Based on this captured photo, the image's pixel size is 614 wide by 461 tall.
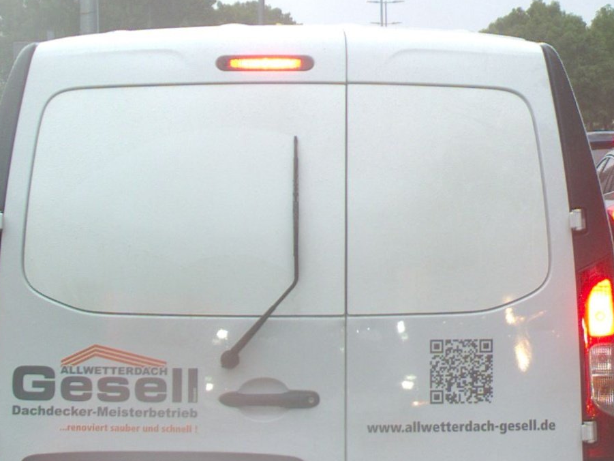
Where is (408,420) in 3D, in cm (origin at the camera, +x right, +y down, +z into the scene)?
(24, 44, 549)

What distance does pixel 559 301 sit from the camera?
18.0 feet

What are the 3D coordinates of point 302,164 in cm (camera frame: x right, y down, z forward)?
(-1, -15, 552)

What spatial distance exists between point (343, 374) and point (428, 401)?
207mm

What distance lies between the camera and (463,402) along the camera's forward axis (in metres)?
5.49

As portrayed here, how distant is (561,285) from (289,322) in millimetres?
651

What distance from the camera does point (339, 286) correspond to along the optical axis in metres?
5.50

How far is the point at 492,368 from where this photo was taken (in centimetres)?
549

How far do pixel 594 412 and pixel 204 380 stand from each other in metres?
0.92

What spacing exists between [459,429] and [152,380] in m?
0.73

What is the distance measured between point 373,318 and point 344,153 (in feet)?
1.29

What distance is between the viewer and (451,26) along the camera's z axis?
5533 millimetres

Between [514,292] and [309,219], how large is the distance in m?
0.51

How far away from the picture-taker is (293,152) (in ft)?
18.1

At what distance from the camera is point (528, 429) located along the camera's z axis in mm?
5496

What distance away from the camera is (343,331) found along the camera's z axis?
216 inches

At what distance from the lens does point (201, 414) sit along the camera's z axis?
5.49m

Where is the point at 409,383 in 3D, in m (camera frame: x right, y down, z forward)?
(0.24, 0.36, 5.48)
